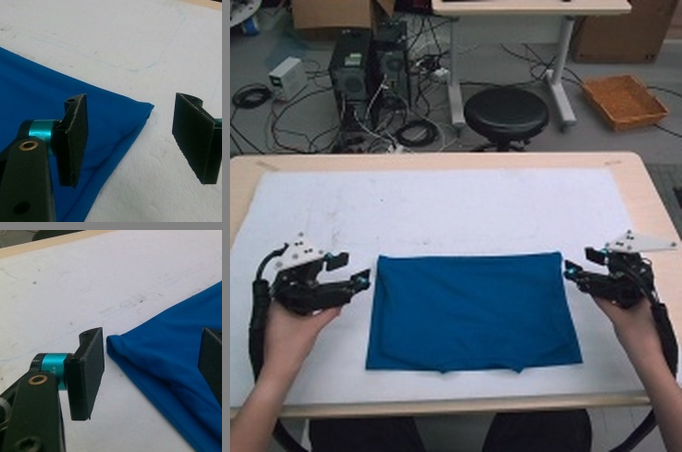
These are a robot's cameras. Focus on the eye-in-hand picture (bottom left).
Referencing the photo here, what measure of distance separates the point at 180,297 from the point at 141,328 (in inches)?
3.48

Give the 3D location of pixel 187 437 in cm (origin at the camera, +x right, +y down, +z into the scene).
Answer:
(6.0, 7.6, 15.1)

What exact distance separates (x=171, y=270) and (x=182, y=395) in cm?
22.6

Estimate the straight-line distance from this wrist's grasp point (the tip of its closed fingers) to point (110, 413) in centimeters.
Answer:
8.4

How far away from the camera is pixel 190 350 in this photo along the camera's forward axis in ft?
0.672

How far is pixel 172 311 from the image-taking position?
24.5 cm

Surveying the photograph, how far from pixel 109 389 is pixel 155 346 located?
6.7 cm

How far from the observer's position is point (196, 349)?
20.6cm

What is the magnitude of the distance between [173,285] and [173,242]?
15.8 centimetres

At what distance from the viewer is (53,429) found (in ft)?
0.175

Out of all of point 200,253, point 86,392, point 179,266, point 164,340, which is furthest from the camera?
point 200,253

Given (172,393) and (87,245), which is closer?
(172,393)

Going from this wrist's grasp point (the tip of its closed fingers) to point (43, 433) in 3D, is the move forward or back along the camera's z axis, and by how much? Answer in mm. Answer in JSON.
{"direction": "back", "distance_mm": 57}

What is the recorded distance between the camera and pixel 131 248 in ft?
1.211

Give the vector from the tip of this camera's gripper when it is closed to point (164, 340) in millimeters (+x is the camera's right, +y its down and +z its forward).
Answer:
(35, -2, 103)

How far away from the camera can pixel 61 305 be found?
0.259 metres

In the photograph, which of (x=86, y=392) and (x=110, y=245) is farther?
(x=110, y=245)

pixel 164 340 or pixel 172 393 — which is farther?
pixel 164 340

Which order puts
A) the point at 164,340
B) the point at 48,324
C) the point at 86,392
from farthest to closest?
the point at 48,324 > the point at 164,340 > the point at 86,392

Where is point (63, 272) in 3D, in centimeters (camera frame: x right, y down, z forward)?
(-7.0, -10.1, 30.8)

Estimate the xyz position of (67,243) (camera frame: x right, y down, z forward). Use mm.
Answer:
(-77, -178, 376)

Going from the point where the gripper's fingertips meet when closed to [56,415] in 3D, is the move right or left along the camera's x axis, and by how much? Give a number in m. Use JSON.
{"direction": "left", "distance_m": 0.038}

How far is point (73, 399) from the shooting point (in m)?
0.081

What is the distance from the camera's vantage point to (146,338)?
21.5cm

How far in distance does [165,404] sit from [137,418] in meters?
0.027

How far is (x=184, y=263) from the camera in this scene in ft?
1.098

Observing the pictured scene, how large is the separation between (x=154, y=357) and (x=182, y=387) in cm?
3.7
